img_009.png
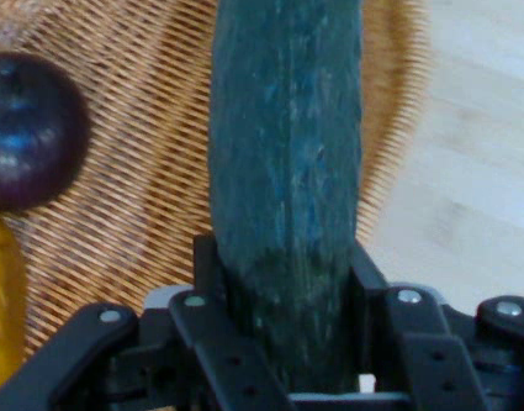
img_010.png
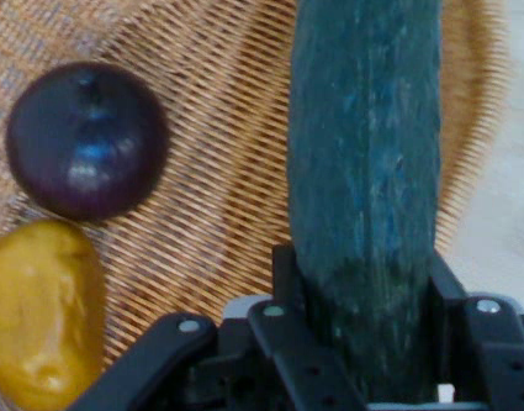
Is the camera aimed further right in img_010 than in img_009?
No.
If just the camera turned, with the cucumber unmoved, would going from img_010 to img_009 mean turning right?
Yes.
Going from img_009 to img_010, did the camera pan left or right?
Left.
